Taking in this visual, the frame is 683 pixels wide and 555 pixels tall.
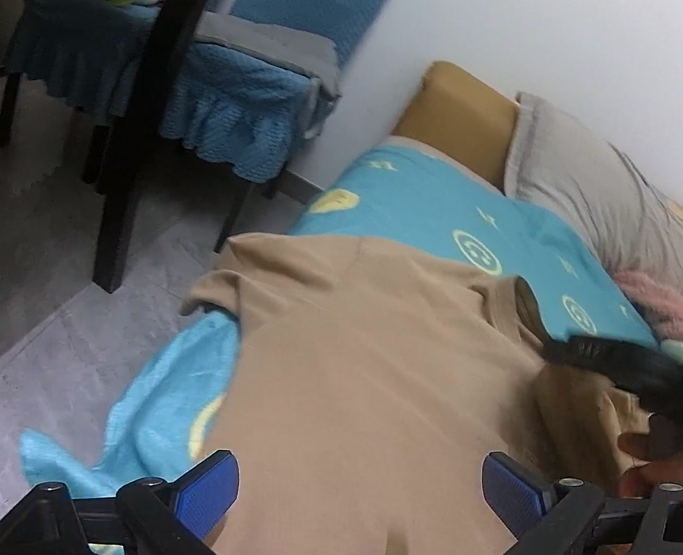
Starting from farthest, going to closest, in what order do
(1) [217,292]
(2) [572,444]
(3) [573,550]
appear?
(1) [217,292], (2) [572,444], (3) [573,550]

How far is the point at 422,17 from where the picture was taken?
1.015 metres

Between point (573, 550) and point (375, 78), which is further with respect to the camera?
point (375, 78)

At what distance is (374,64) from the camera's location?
3.605ft

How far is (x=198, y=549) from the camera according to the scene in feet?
0.217

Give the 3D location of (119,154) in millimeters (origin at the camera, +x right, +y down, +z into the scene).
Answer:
(-336, -197, 624)

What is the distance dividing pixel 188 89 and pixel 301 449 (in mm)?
783

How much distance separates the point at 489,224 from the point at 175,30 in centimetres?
54.2

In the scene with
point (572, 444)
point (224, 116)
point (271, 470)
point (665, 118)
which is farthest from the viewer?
point (665, 118)

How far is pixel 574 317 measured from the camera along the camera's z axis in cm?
59.3

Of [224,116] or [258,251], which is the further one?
[224,116]

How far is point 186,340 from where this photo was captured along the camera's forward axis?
0.309 meters

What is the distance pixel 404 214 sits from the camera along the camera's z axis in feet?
1.805

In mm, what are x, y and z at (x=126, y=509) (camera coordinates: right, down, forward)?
(-45, 46, 78)

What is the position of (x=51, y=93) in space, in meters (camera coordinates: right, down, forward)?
(-0.643, -0.438, 0.816)

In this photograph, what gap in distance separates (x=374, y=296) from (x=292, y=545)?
213 millimetres

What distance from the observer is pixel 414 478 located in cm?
23.5

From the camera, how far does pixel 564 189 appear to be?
88.2cm

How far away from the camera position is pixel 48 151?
97.6cm

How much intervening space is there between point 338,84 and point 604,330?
2.289 feet

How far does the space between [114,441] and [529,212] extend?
800 mm

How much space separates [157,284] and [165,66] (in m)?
0.426

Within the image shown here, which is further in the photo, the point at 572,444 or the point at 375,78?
the point at 375,78
